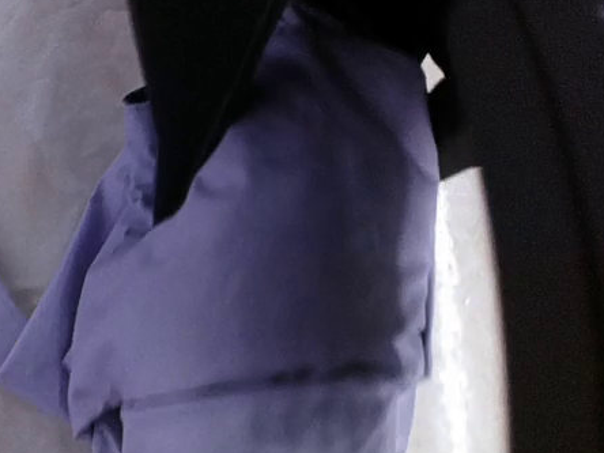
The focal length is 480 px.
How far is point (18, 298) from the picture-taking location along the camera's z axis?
12.6 cm

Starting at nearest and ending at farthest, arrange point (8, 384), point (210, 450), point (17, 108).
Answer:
point (210, 450) → point (8, 384) → point (17, 108)

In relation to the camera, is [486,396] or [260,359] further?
[486,396]

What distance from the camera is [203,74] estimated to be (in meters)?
0.07

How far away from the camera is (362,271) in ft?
0.26

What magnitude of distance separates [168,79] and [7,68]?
0.431 feet

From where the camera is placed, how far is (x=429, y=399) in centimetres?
12.6

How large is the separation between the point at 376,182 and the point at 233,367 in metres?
0.04

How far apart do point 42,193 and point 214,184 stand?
3.48 inches

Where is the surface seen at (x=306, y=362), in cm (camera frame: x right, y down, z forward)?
(0.1, 2.1, 7.3)

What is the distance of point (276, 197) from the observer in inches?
3.06

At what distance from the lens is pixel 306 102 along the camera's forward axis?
81mm

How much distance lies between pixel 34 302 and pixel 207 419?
85 millimetres

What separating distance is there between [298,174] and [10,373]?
10.4cm

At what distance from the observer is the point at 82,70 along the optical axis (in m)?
0.15

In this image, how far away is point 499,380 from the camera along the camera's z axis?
12.9cm

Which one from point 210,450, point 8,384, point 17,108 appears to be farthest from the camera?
point 17,108

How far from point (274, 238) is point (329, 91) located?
0.091 feet

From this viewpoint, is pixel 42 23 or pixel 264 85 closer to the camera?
pixel 264 85

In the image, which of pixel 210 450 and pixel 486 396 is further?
pixel 486 396

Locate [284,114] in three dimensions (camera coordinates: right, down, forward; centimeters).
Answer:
(-0.3, -1.9, 8.0)

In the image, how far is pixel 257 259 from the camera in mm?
76

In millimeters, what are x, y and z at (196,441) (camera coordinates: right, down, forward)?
(-16, 34, 70)
